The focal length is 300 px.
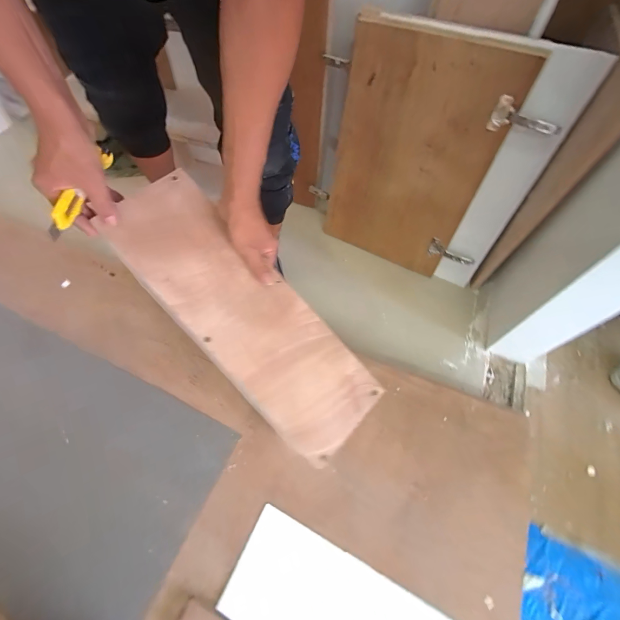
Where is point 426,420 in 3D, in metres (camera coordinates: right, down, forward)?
(0.251, 0.238, 0.660)

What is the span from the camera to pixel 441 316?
89.1cm

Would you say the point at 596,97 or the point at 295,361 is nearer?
the point at 295,361

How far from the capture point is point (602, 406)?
0.730 metres

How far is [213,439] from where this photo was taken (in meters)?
0.667

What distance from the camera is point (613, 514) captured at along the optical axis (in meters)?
0.629

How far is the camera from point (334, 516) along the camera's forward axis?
1.894 feet

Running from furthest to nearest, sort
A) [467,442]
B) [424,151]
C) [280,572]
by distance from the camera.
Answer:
1. [424,151]
2. [467,442]
3. [280,572]

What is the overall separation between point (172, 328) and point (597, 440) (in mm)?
1055

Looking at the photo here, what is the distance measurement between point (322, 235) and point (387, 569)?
0.893 metres

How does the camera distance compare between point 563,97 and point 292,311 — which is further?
point 563,97

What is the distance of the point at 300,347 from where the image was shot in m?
0.429

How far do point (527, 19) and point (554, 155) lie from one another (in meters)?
0.254

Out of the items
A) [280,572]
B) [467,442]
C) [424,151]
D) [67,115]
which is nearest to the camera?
[67,115]

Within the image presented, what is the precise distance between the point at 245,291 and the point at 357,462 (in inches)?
17.04

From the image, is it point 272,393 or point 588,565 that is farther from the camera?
point 588,565

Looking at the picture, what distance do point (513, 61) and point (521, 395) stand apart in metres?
0.728

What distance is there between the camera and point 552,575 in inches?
23.09

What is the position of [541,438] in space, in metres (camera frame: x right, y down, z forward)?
(0.548, 0.304, 0.721)

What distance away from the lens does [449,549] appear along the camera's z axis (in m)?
0.540

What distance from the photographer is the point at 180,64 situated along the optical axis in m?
0.838

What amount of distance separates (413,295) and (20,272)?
1.187 m

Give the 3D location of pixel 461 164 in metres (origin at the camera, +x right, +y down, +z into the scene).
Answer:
(0.352, -0.338, 0.706)
